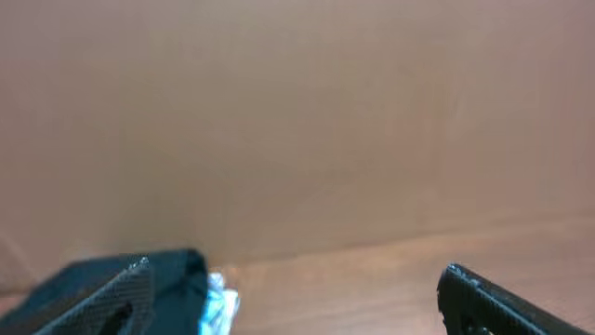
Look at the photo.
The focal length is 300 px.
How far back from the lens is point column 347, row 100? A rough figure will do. 20 inches
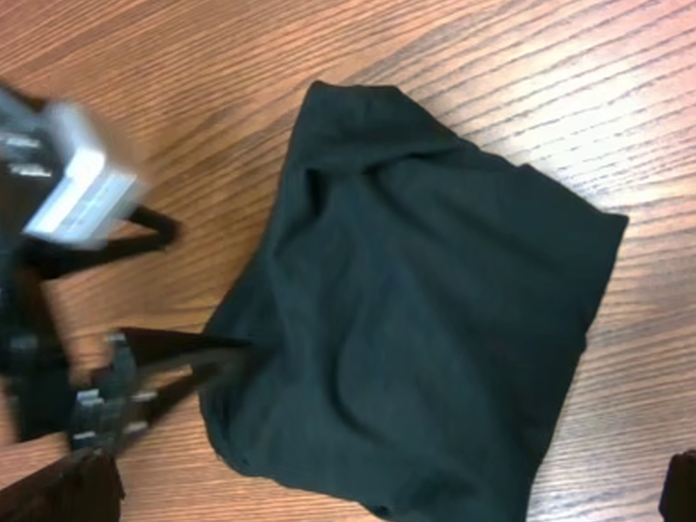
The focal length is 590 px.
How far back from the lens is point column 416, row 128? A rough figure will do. 13 inches
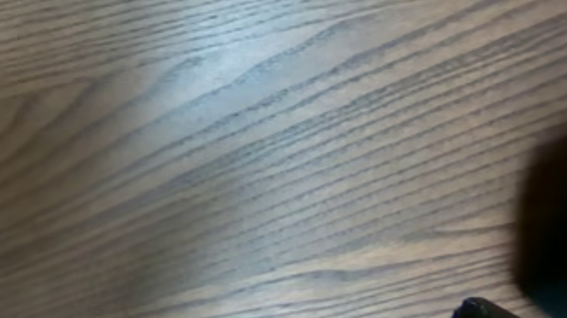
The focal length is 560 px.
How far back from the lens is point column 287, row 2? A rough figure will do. 11 inches
